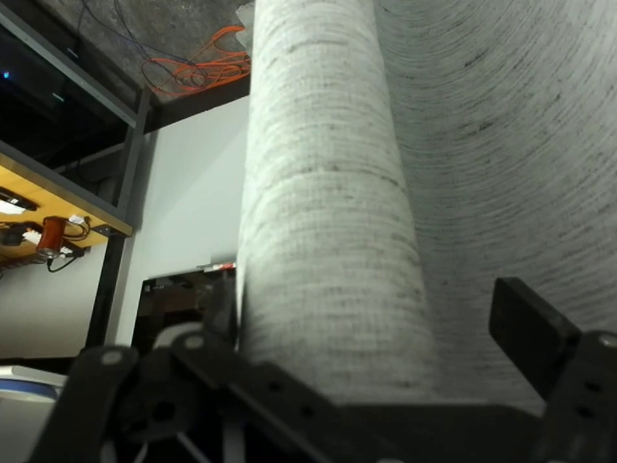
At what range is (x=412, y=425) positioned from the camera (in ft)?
0.301

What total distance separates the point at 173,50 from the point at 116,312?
1183 millimetres

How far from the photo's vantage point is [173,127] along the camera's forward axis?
92.73 inches

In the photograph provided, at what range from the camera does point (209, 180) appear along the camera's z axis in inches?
81.21

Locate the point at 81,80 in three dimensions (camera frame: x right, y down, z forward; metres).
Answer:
(-0.978, -0.651, 1.966)

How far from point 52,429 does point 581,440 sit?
0.091 meters

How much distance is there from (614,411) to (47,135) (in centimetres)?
230.6

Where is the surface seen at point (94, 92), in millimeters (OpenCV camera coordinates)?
(-959, -620, 2043)

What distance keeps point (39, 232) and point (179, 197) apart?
1.994 ft

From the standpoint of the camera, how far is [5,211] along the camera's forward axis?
1783 mm

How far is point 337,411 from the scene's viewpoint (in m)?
0.086

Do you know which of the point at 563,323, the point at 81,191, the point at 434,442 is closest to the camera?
the point at 434,442

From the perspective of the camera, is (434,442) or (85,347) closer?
(434,442)

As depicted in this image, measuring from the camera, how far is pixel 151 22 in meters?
1.947

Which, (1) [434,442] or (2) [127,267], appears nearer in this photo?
(1) [434,442]

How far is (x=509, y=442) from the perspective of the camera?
8.9 cm

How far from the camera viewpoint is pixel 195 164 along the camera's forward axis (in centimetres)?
215.0
